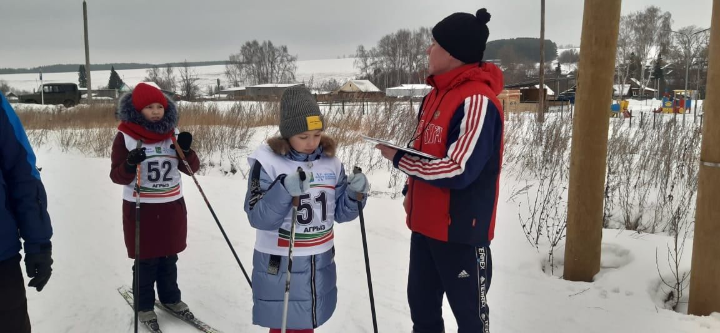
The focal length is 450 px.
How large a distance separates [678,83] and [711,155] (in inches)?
2313

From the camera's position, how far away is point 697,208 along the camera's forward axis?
8.75 feet

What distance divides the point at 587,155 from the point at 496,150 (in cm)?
141

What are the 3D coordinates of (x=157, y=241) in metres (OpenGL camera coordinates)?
(-1.30, -0.48, -2.91)

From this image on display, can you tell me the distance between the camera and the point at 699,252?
2.67 metres

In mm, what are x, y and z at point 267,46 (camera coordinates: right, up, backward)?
(-15959, 20720, -78250)

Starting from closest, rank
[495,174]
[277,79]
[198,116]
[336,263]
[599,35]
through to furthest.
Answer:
[495,174], [599,35], [336,263], [198,116], [277,79]

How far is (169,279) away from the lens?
3.08 metres

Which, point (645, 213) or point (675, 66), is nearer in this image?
point (645, 213)

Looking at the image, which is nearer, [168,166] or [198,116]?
[168,166]

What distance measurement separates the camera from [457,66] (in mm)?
2074

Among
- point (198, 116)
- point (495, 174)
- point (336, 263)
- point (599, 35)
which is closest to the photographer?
point (495, 174)

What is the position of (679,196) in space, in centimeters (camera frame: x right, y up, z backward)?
(346, -32, -489)

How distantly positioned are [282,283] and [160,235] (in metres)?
1.26

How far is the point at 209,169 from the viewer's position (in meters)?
8.70

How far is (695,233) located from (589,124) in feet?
2.87

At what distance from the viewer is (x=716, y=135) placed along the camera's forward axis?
2488mm

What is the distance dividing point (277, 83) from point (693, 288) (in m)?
68.4

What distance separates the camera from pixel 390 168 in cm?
757

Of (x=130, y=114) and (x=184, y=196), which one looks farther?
(x=184, y=196)

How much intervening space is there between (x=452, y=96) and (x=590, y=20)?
1516mm

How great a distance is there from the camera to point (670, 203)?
445 cm

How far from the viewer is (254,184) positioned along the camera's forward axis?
2.03 metres
